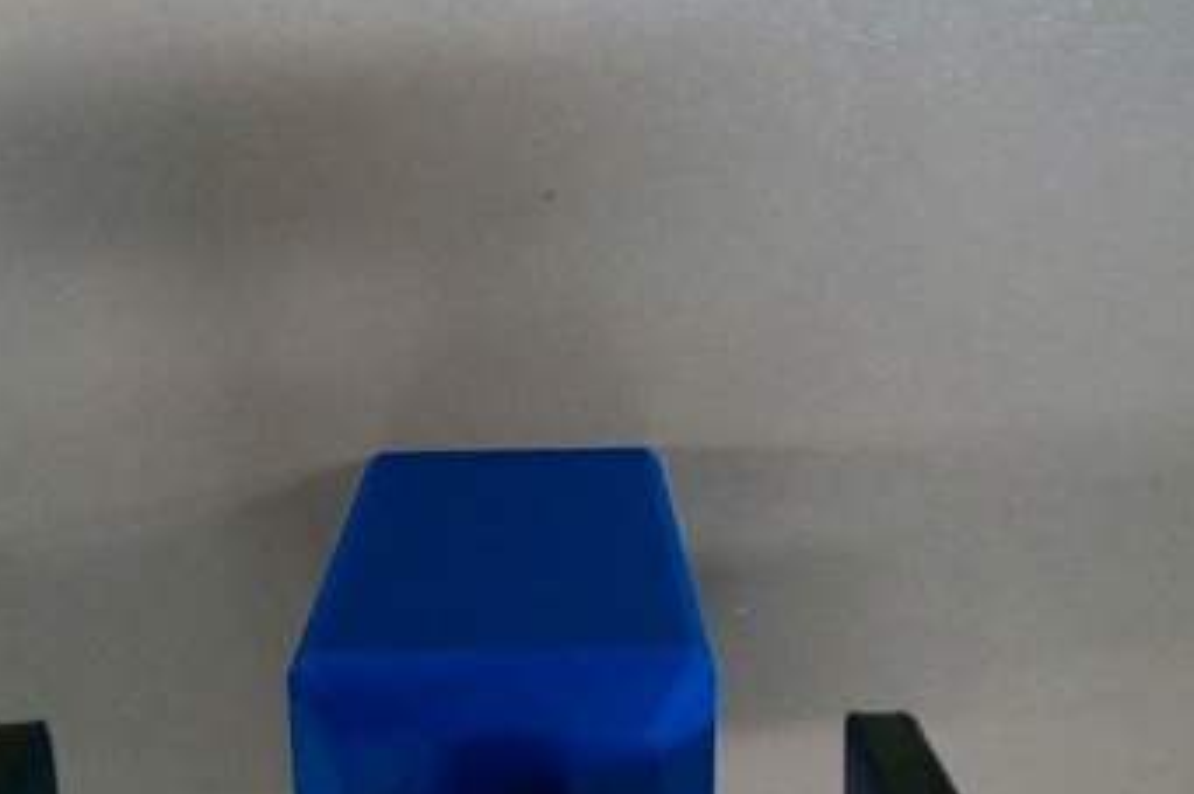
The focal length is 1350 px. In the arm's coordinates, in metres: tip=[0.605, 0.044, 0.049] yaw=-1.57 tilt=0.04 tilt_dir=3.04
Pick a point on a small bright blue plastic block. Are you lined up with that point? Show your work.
Small bright blue plastic block: at (505, 683)
Where the gripper would land: (462, 709)
Error right in the image ≈ 0.006 m
Error up in the image ≈ 0.008 m
Image right, in the arm's axes = (cos(yaw), sin(yaw)) = (cos(-1.57), sin(-1.57)) = (0.001, -1.000)
Image up, in the arm's axes = (-sin(yaw), cos(yaw)) = (1.000, 0.001)
Move = error right × image right + error up × image up = 0.006 × (0.001, -1.000) + 0.008 × (1.000, 0.001) = (0.008, -0.006) m
Goal = tip + move = (0.605, 0.044) + (0.008, -0.006) = (0.613, 0.038) m
Length of the move = √(0.008² + (-0.006)²) = 0.010 m
Lined up (within 0.02 m)? 0.010 < 0.02, so yes
